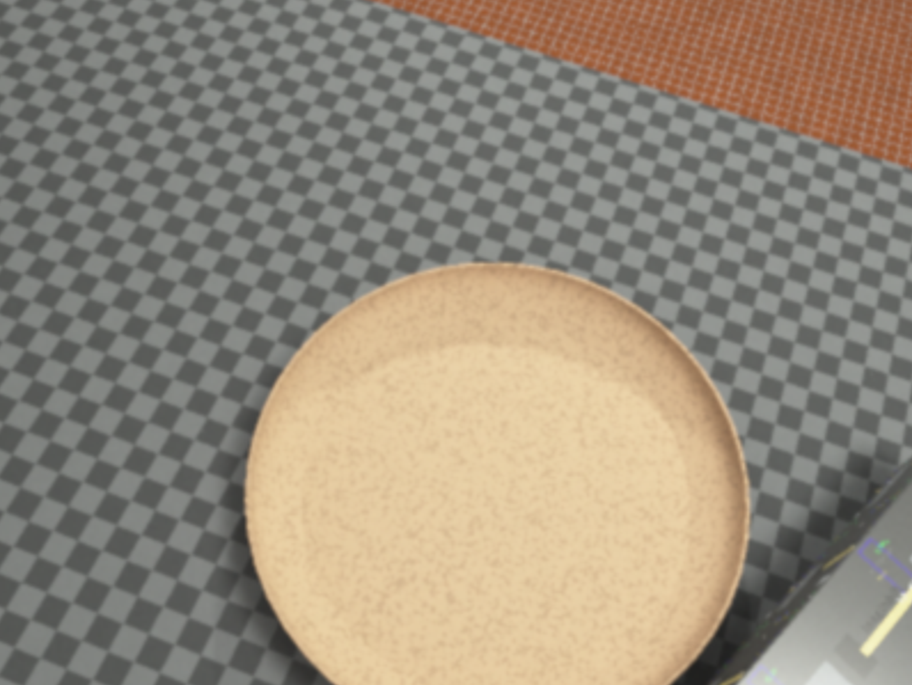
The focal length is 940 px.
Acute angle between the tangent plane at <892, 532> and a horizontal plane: 0°
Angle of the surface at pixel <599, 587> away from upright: 90°
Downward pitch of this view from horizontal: 62°
